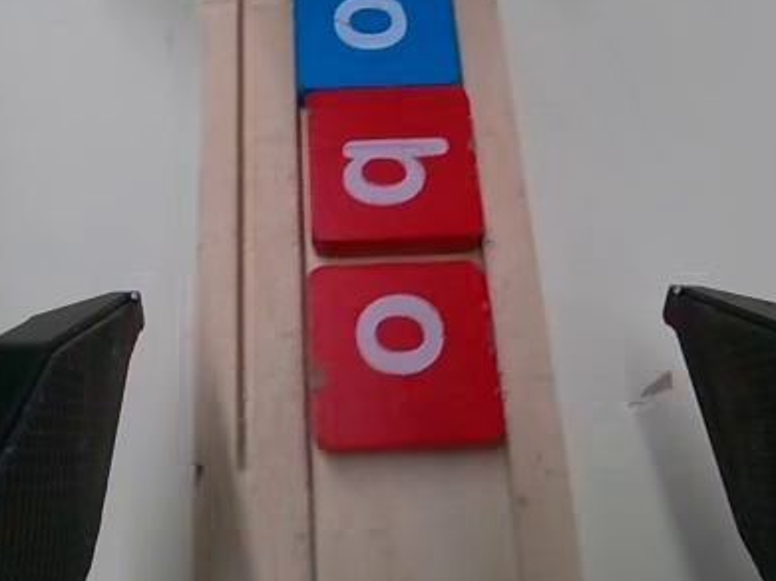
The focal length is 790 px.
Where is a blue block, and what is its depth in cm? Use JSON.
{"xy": [371, 14], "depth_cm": 13.7}
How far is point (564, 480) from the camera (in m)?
0.119
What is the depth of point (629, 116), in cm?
14.5
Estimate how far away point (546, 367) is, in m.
0.125
